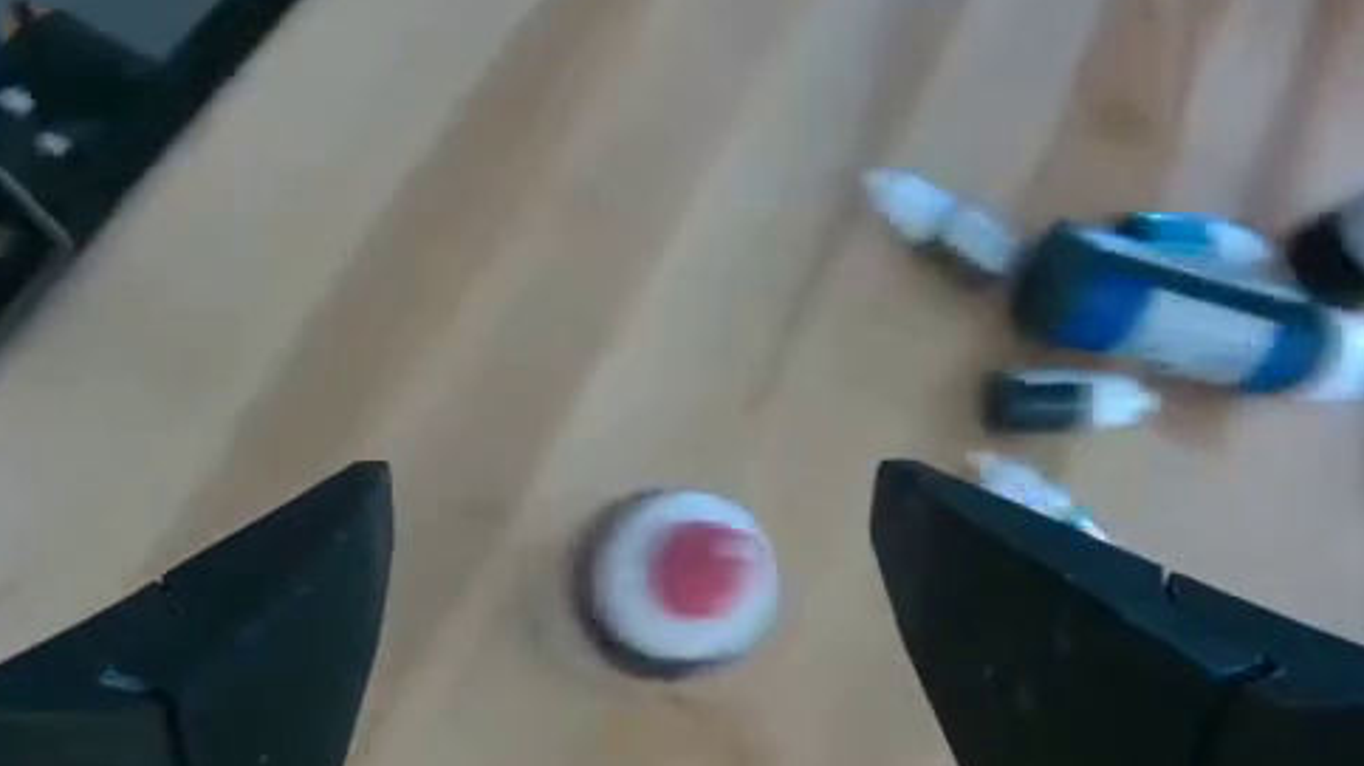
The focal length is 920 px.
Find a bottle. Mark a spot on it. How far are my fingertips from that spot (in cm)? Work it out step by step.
Where the fingertips would meet: at (660, 514), depth ≈ 10.9 cm
Bottle: at (1111, 301), depth ≈ 25.5 cm
Forward = object depth - fingertip depth = 25.5 - 10.9 = 14.6 cm
Right of the fingertips ≈ 14.0 cm
Down from the fingertips ≈ -3.4 cm
Distance = √(forward² + right² + down²) = √(14.6² + 14.0² + (-3.4)²) = 20.5 cm
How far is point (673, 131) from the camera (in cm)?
29.3
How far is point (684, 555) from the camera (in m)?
0.244
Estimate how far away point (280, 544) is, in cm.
8.2
